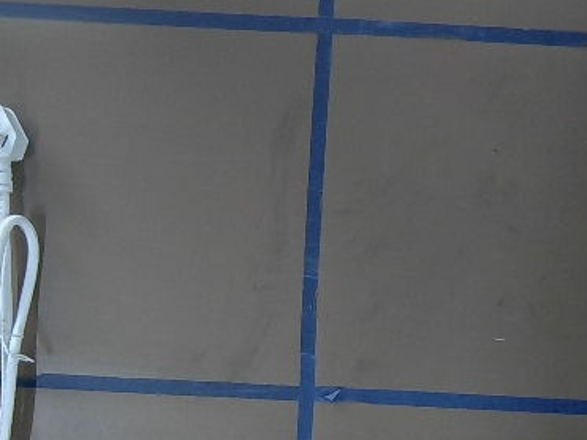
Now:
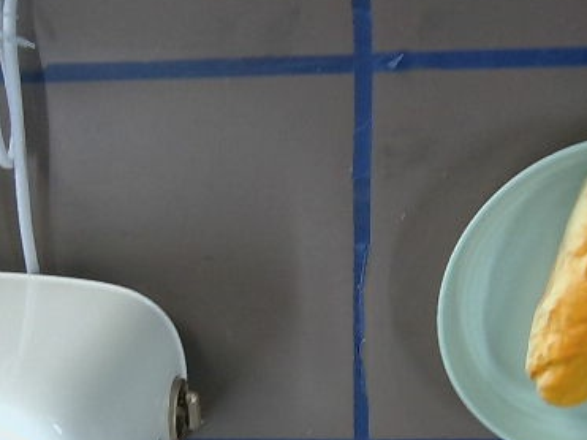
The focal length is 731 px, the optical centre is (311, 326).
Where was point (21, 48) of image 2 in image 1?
[21, 362]
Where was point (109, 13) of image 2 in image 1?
[101, 339]
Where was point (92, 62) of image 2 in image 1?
[79, 376]
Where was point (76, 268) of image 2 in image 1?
out of view
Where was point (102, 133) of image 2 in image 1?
[78, 434]
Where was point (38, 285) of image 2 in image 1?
out of view
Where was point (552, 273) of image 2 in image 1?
out of view
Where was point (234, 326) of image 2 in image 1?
out of view
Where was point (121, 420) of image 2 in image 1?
out of view
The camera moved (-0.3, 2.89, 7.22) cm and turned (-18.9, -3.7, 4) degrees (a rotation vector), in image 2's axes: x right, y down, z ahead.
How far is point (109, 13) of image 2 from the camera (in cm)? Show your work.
Same point in image 1: (101, 339)
Lens distortion: small
With the camera's turn undone = (101, 339) rotated by (18.9, 3.7, -4) degrees = (136, 106)
Disparity in y = 106 − 13 = 93 px
Pixels from centre = 106 − 326 = -220 px
Depth = (focal length × move down − pixels from centre × move ahead) / disparity = (731 × 2.89 − (-220) × 7.22) / 93 = (2112.59 − (-1588.4)) / 93 = 3700.99 / 93 = 39.8 cm
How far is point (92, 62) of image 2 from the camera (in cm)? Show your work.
Same point in image 1: (79, 376)
Lens distortion: small
With the camera's turn undone = (79, 376) rotated by (18.9, 3.7, -4) degrees = (120, 147)
Disparity in y = 147 − 62 = 85 px
Pixels from centre = 147 − 326 = -179 px
Depth = (focal length × move down − pixels from centre × move ahead) / disparity = (731 × 2.89 − (-179) × 7.22) / 85 = (2112.59 − (-1292.38)) / 85 = 3404.97 / 85 = 40.1 cm
